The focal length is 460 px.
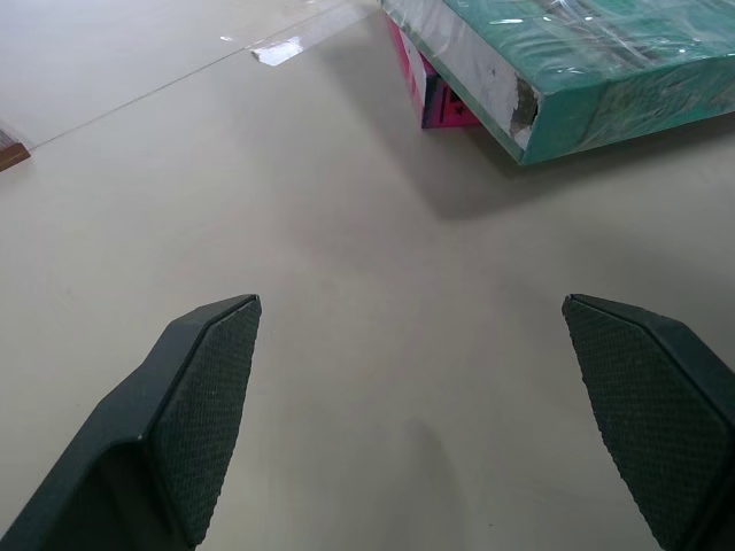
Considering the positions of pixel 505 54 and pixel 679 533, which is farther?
pixel 505 54

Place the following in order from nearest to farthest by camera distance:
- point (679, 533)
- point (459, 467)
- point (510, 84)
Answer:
point (679, 533) < point (459, 467) < point (510, 84)

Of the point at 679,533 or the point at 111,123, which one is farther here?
the point at 111,123

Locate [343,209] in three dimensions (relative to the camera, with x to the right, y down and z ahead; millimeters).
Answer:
(-10, -27, 185)

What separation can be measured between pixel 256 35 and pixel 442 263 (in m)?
0.196

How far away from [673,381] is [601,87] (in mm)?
131

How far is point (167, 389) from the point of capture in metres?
0.062

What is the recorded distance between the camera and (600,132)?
0.177 m

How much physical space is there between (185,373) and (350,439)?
71 millimetres

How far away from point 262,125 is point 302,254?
0.276 feet

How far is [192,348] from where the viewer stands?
6.9 cm

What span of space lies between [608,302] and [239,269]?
120 mm

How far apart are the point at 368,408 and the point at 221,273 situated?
0.073 m

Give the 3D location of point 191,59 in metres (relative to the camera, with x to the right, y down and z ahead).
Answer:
(-0.099, -0.123, 0.252)

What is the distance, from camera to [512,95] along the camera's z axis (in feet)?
0.547

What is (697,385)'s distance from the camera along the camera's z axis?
62 mm

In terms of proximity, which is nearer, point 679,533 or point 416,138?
point 679,533

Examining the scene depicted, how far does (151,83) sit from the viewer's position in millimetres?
238

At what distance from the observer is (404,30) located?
0.745 ft

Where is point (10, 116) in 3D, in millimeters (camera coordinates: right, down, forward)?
(-176, -79, 220)

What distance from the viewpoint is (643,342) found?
0.074 m

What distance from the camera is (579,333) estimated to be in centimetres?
9.5

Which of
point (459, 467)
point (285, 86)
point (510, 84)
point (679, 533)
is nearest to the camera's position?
point (679, 533)
